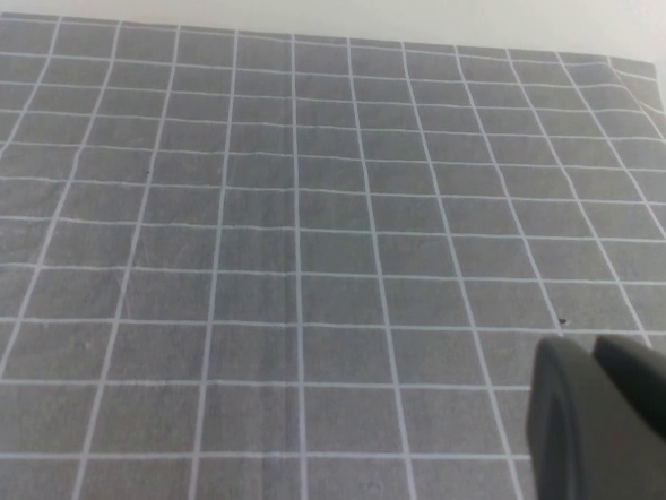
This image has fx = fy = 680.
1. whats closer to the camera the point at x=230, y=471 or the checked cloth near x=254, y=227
The point at x=230, y=471.
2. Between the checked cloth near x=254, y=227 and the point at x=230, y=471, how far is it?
14.9 cm.
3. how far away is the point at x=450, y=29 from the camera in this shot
56.5 cm.
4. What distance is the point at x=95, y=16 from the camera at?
52.9 cm.
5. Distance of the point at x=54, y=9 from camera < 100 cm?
Yep.
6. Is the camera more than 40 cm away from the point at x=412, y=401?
Nope.
